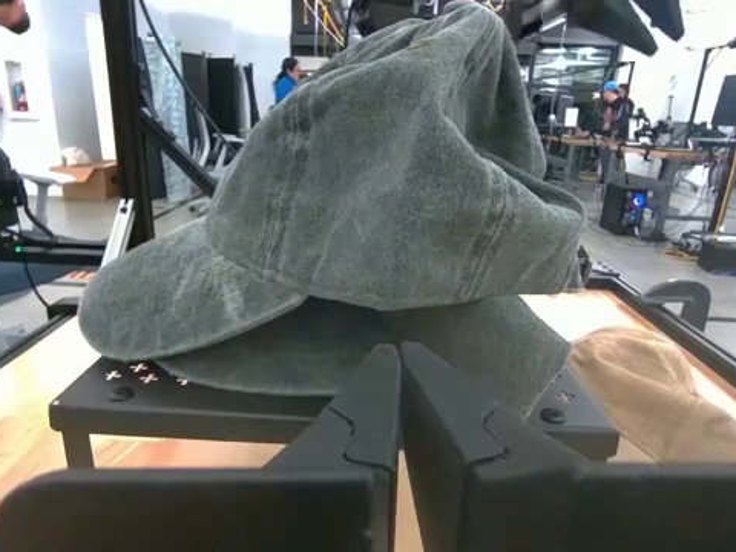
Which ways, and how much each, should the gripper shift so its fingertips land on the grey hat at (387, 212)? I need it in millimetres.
0 millimetres to the left; 20 millimetres up; 61 millimetres forward
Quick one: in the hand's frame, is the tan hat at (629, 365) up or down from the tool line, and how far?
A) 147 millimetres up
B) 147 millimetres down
B)
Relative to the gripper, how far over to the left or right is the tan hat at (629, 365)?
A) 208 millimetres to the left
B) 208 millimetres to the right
B)
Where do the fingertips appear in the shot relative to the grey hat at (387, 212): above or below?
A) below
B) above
A)
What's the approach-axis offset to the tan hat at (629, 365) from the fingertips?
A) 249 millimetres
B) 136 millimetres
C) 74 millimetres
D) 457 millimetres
A)
